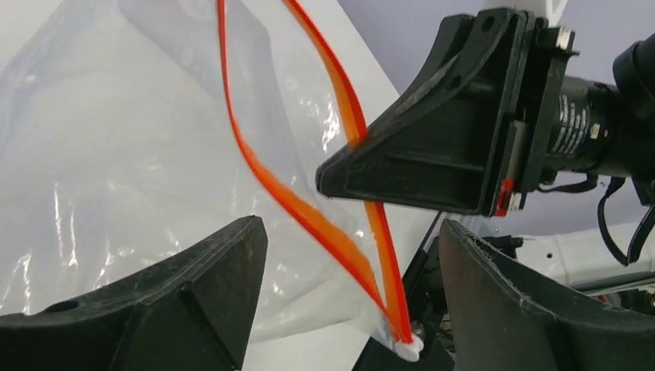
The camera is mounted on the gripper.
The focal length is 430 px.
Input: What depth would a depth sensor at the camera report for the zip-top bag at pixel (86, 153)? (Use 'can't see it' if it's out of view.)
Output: 371 mm.
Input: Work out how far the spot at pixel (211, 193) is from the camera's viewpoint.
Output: 441 mm.
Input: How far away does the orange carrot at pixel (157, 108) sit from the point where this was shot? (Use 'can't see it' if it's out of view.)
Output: can't see it
